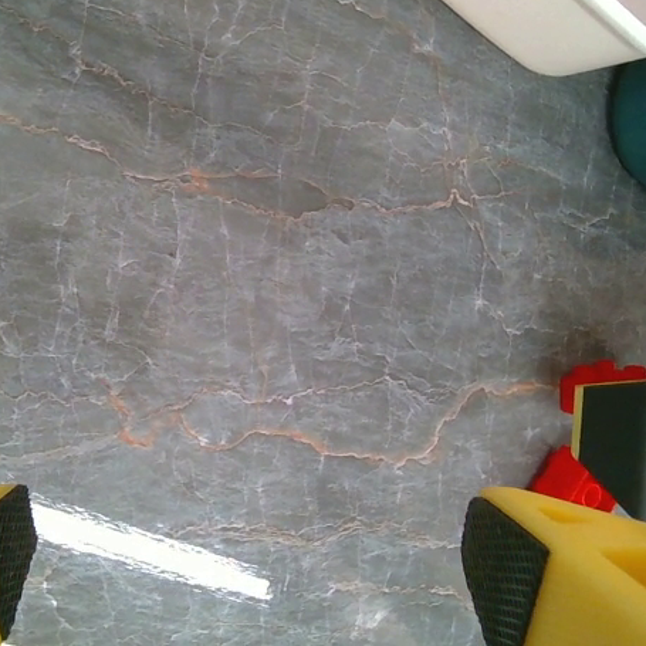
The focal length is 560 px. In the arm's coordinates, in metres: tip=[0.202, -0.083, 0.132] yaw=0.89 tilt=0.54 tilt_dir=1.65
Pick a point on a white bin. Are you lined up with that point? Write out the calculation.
White bin: pixel (533, 14)
Going straight down, the gripper lands at: (117, 374)
Error right in the image ~ 0.159 m
Error up in the image ~ 0.136 m
Image right, in the arm's axes = (cos(yaw), sin(yaw)) = (cos(0.89), sin(0.89)) = (0.629, 0.777)
Image up, in the arm's axes = (-sin(yaw), cos(yaw)) = (-0.777, 0.629)
Move = error right * image right + error up * image up = 0.159 * (0.629, 0.777) + 0.136 * (-0.777, 0.629) = (-0.006, 0.209) m
Target = tip + move = (0.202, -0.083) + (-0.006, 0.209) = (0.196, 0.126) m
Distance to move = sqrt((-0.006)**2 + 0.209**2) = 0.209 m
Lined up (within 0.02 m)? 0.209 >= 0.02, so no
